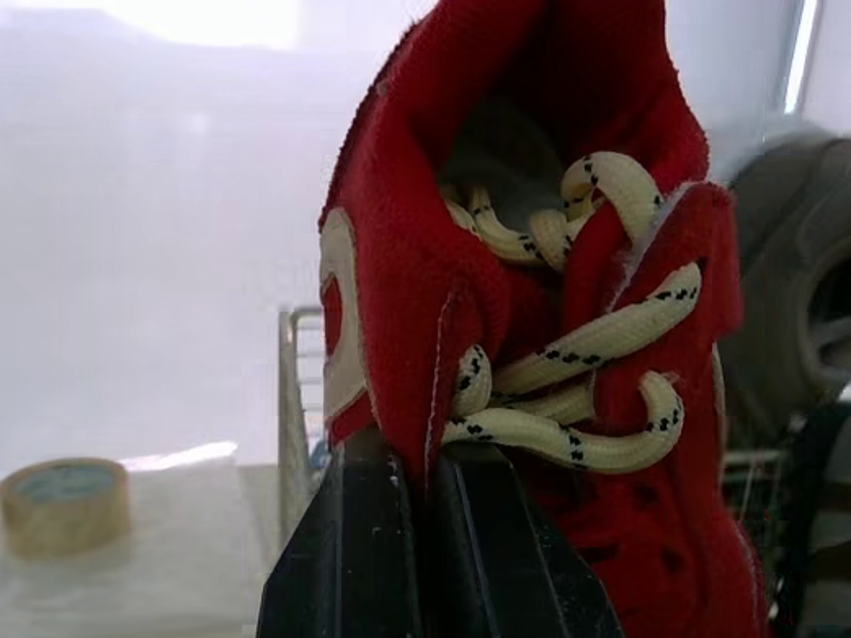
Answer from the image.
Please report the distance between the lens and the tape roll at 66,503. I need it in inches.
20.1 inches
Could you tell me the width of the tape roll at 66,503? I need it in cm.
10.0 centimeters
